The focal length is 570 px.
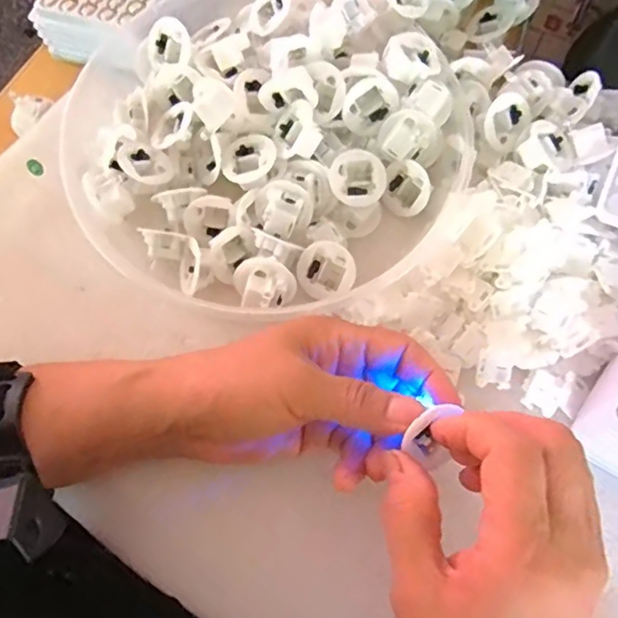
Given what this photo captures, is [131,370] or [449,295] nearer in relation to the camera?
[131,370]

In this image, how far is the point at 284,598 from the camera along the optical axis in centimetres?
28.3

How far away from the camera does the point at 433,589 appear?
0.682 feet

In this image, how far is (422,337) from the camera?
0.314m

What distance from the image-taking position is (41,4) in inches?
15.23

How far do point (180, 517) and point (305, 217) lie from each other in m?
0.180

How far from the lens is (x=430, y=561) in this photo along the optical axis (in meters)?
0.213

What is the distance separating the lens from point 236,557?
288mm

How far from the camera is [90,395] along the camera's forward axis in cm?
25.5

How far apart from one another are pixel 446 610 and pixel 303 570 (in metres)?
0.103

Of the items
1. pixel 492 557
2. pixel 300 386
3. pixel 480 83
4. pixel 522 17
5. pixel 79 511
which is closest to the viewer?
pixel 492 557

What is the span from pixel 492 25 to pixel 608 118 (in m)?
0.106

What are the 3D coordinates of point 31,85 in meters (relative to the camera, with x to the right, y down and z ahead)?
(-0.200, -0.161, 0.413)

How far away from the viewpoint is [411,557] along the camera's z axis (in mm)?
215

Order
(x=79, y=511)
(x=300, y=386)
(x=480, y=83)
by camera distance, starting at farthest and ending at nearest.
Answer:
(x=480, y=83) > (x=79, y=511) > (x=300, y=386)

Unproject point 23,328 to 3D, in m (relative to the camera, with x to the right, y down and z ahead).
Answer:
(-0.165, 0.011, 0.323)

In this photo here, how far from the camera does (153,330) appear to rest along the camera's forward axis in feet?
1.068

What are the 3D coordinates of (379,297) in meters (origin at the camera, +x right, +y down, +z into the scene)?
(0.038, -0.006, 0.316)

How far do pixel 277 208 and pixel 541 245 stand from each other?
0.474ft

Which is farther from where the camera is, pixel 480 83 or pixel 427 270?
pixel 480 83

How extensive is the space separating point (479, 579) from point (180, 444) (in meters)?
0.140

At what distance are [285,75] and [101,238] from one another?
0.140m

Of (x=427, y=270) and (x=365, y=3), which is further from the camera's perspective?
(x=365, y=3)
